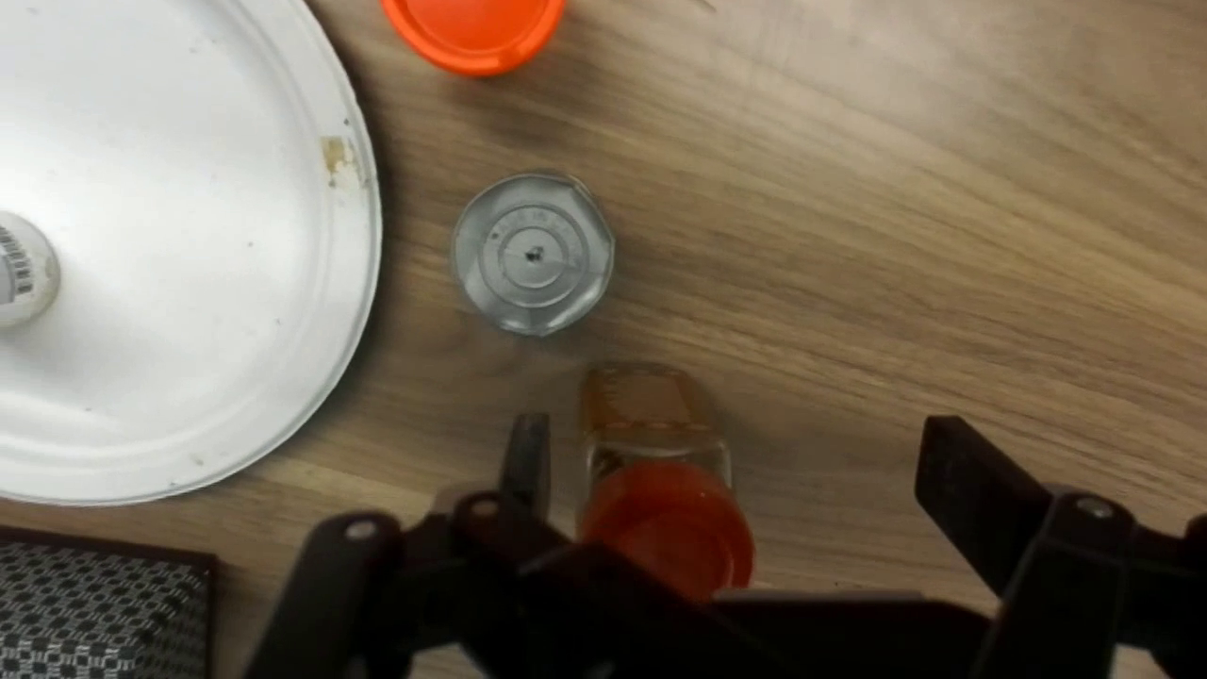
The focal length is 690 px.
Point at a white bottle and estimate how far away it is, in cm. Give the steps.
Location: (26, 256)
Edge pixels: (30, 223), (30, 320)
Apparent span = 320 − 223 = 97 px
Real span ≈ 3.3 cm
Distance = focal length × real span / apparent span = 690 × 3.3 / 97 = 23.5 cm
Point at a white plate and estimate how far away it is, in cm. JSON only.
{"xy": [190, 175], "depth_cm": 24.0}
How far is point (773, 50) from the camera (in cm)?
23.9
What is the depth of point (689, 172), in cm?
24.9
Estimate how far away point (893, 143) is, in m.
0.25
